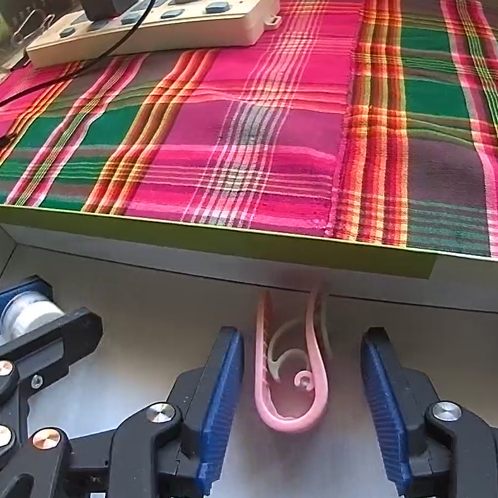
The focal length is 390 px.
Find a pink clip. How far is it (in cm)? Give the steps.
Pixel: (299, 400)
Edge pixels: (254, 360), (323, 362)
Span in pixels = √((323 − 254)² + (362 − 360)²) = 69 px
True span ≈ 2.1 cm
Depth = focal length × true span / span in pixels = 390 × 2.1 / 69 = 11.9 cm
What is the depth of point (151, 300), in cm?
14.5
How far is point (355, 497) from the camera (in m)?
0.10
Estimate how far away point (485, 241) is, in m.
0.15
